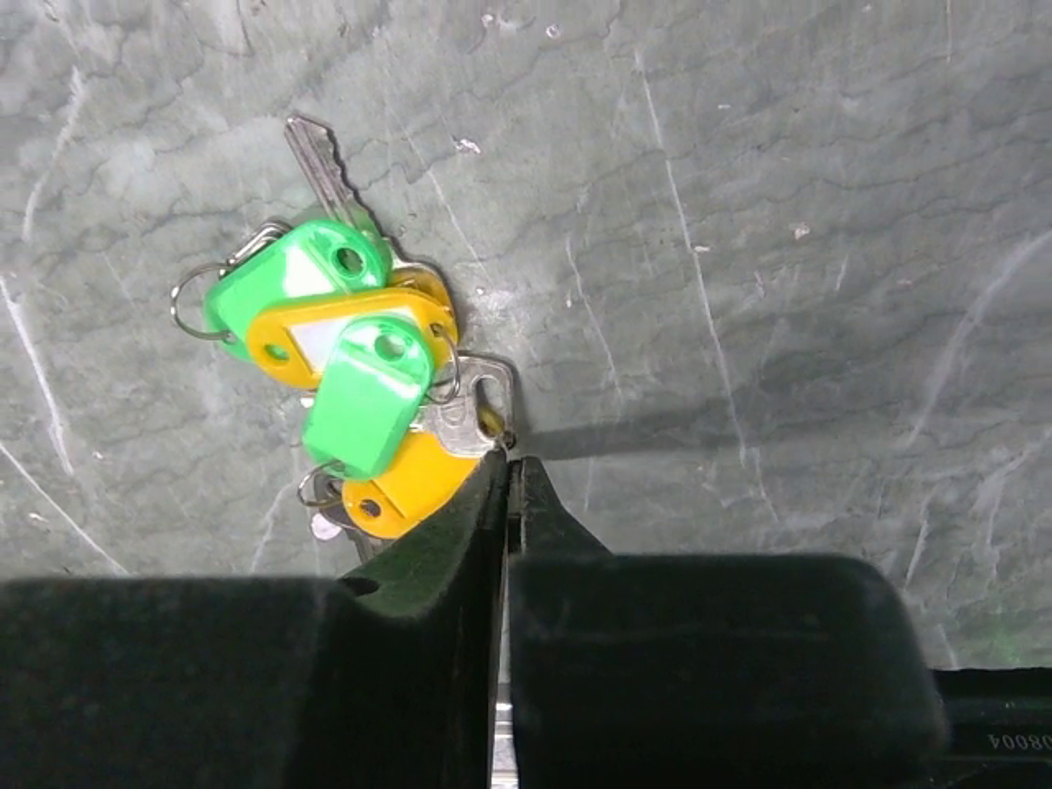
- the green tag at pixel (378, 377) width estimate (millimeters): 22
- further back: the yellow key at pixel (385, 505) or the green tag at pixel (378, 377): yellow key
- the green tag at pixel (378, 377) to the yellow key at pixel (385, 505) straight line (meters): 0.04
